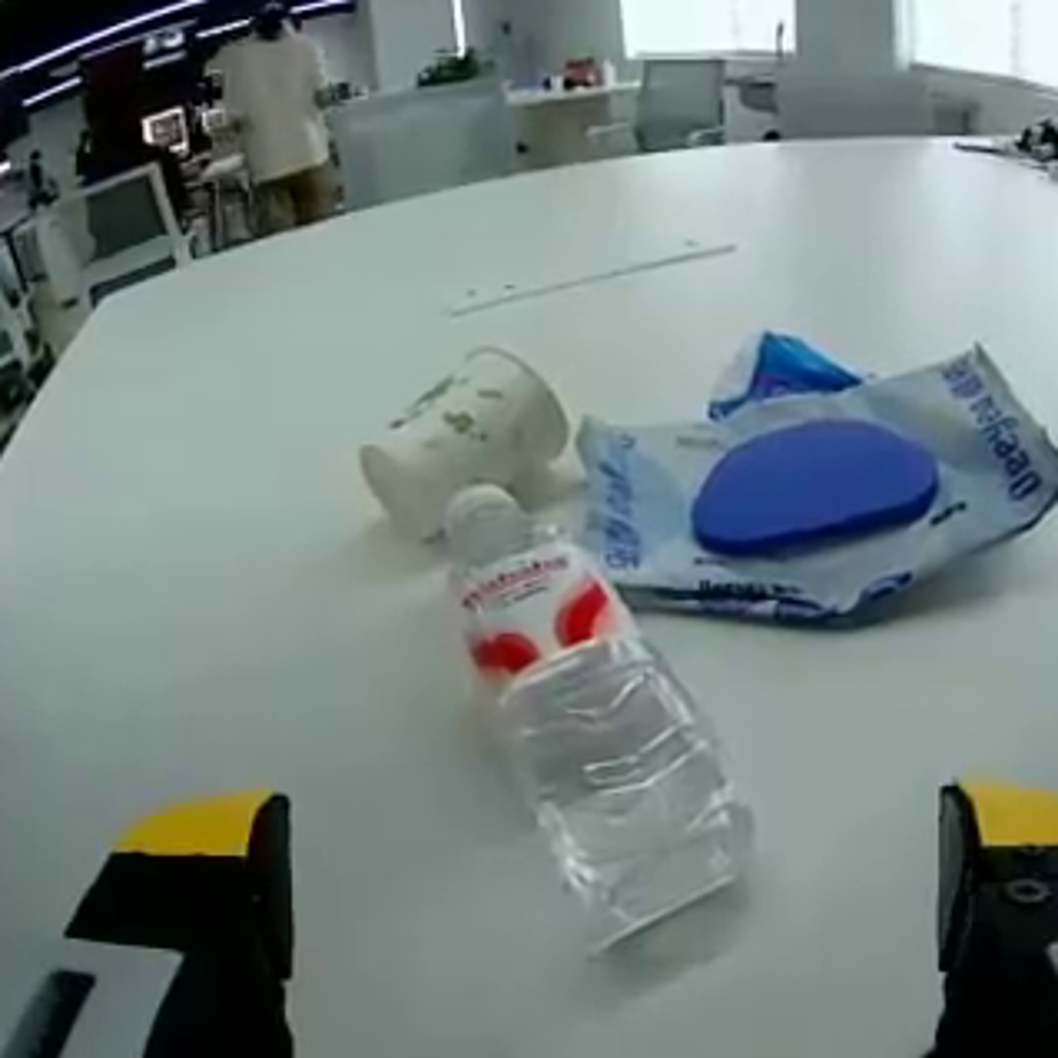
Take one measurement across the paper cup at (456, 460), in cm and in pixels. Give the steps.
Physical size ~ 9.8 cm
Opposite edges: (388, 518), (549, 384)
Size in pixels = sqrt((549 - 388)**2 + (518 - 384)**2) = 209 px
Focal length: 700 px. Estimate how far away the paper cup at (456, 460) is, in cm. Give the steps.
Distance from the camera = focal length * physical size / size in pixels = 700 * 9.8 / 209 = 32.8 cm
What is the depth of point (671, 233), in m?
0.725
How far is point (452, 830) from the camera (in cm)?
20.3
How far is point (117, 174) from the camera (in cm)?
193.0
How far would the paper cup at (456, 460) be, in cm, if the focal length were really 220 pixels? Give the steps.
Distance from the camera = focal length * physical size / size in pixels = 220 * 9.8 / 209 = 10.3 cm
